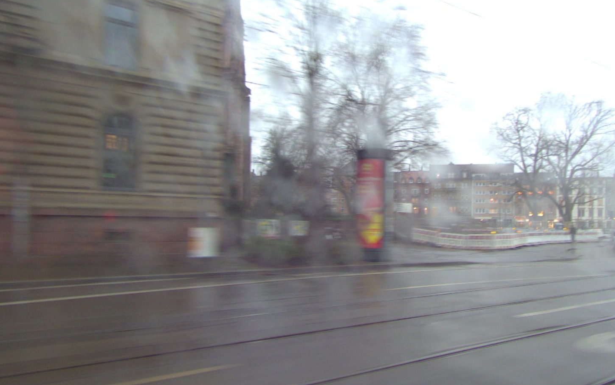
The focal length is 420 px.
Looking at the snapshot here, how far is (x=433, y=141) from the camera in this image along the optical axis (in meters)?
38.6

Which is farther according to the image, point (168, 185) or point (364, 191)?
point (168, 185)

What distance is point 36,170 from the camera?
15.9 m

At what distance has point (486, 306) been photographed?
7467 mm

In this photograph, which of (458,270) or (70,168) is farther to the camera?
(458,270)

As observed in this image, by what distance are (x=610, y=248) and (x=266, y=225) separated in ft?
81.4

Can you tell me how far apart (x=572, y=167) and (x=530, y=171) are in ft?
27.9

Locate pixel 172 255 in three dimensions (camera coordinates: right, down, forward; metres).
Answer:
(-5.53, 2.51, 17.32)

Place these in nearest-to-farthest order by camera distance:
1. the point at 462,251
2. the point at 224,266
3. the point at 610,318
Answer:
the point at 610,318, the point at 224,266, the point at 462,251

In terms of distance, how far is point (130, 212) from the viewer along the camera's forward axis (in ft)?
56.2

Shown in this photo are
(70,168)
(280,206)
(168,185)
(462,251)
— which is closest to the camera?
(70,168)

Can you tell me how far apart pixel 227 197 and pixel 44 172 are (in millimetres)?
9107

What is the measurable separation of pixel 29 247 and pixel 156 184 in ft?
16.1

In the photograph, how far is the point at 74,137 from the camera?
16598 mm

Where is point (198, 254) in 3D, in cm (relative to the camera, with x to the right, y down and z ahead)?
(-328, 182, 1277)

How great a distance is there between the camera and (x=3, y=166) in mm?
15485

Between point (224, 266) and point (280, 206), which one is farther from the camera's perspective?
point (280, 206)

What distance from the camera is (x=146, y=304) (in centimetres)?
1709

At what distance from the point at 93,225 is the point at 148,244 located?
2.10 metres

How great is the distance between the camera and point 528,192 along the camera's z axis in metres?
61.0

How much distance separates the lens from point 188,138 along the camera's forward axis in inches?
735

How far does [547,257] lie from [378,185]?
942cm

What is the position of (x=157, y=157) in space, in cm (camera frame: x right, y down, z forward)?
(-624, -139, 1791)
